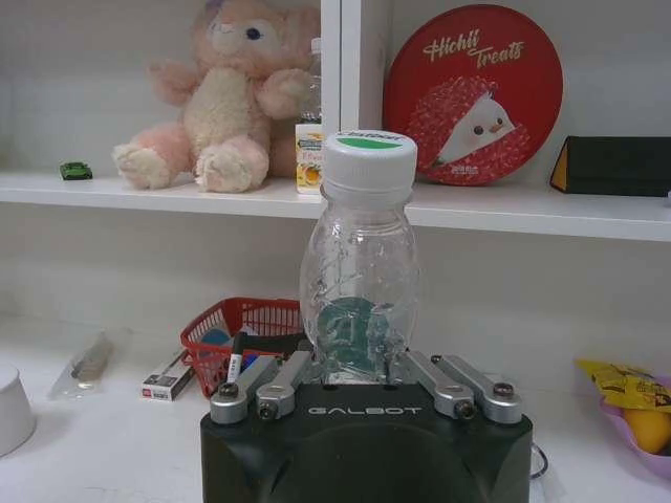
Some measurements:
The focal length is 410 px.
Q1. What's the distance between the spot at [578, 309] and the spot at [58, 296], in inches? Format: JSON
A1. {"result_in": 40.6}

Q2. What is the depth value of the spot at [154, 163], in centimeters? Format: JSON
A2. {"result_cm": 50.8}

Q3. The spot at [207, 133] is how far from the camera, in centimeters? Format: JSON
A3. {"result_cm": 54.4}

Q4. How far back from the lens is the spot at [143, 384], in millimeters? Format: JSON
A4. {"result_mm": 669}

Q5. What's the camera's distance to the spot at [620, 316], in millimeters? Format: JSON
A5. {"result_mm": 626}

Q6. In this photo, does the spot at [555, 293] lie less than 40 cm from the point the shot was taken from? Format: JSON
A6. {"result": false}

